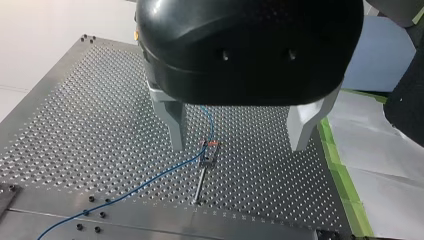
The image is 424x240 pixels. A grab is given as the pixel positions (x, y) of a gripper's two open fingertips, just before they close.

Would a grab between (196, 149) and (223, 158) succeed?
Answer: Yes

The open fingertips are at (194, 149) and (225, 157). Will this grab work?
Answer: Yes

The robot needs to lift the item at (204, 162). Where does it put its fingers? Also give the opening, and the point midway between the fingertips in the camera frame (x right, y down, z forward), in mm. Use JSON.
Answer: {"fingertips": [[196, 151], [223, 155]], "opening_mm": 50, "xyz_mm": [-11, 44, 552]}

